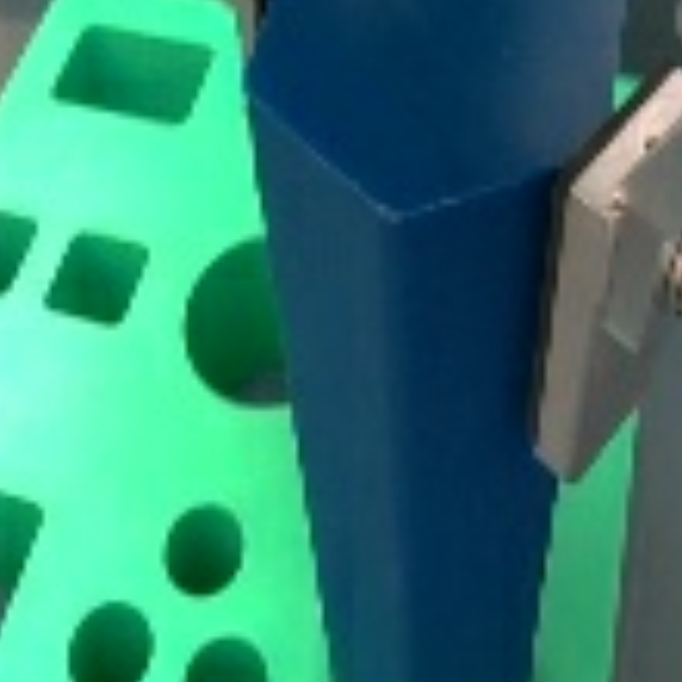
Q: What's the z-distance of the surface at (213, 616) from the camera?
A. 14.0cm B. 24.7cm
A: B
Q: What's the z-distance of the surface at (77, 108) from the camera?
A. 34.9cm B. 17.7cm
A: A
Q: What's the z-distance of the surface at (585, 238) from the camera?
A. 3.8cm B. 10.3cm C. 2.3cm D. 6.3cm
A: B
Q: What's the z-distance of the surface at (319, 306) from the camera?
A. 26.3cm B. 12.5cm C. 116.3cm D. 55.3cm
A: B
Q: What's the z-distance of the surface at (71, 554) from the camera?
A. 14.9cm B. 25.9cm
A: B
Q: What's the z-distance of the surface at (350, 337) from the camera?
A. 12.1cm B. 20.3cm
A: A
